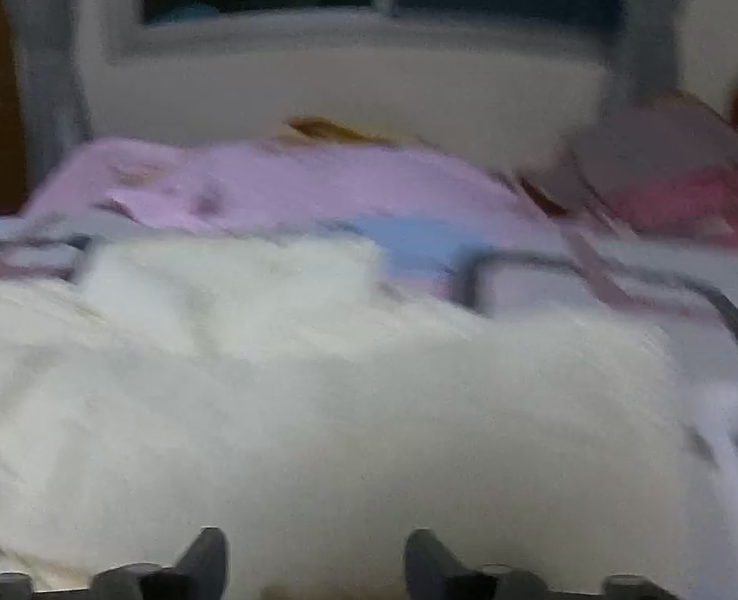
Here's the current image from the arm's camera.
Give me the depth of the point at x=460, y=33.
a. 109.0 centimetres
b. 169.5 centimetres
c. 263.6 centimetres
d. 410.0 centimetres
b
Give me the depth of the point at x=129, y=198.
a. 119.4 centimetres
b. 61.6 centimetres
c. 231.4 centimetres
b
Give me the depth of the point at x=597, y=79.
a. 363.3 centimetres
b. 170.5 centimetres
b
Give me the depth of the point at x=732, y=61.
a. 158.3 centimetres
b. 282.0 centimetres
a
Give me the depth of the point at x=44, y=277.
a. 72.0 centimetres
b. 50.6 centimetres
b
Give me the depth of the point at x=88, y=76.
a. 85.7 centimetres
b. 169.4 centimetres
b
